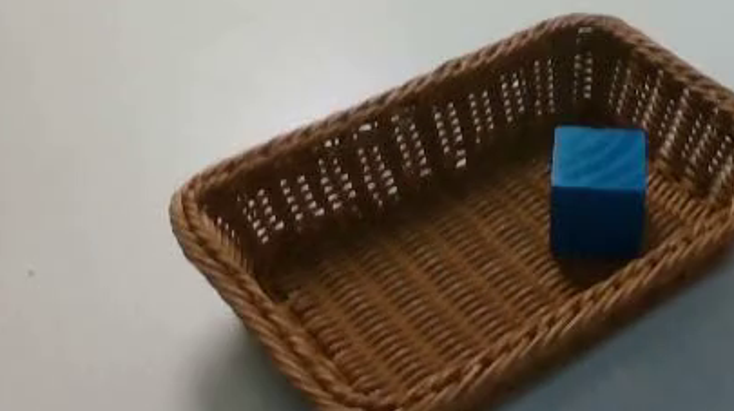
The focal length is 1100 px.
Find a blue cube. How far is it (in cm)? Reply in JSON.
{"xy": [598, 191], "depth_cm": 57.1}
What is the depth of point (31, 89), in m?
0.722
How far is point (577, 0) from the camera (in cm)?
82.7
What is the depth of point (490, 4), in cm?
81.8
